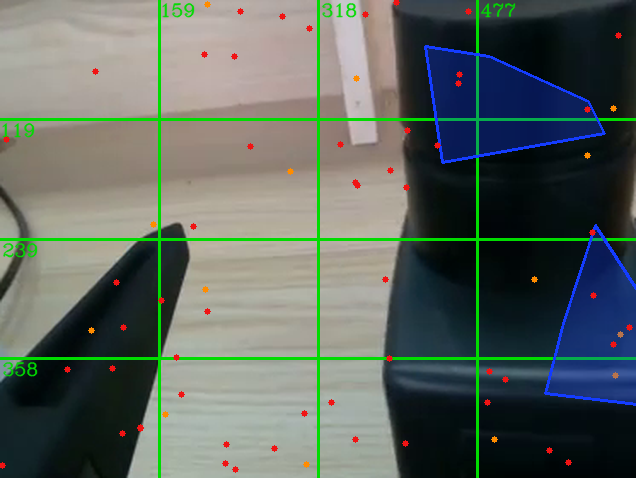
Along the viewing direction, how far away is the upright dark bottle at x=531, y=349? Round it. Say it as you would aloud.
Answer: Six centimetres.
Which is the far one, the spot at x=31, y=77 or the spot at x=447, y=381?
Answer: The spot at x=31, y=77.
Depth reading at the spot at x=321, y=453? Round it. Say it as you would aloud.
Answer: Eighteen centimetres.
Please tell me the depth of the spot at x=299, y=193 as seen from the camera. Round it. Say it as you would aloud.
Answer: Thirty-three centimetres.
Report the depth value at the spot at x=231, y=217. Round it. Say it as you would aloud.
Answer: Thirty-three centimetres.
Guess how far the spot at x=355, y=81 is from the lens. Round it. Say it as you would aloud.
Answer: Thirty-five centimetres.
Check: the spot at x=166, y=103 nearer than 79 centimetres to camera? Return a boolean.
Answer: True
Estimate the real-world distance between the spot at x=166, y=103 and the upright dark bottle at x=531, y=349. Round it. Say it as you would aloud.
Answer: Forty-seven centimetres.
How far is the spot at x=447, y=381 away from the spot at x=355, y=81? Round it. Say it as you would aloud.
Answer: Thirty-one centimetres.
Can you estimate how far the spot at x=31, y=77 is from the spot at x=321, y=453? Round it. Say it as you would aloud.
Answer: Forty-five centimetres.
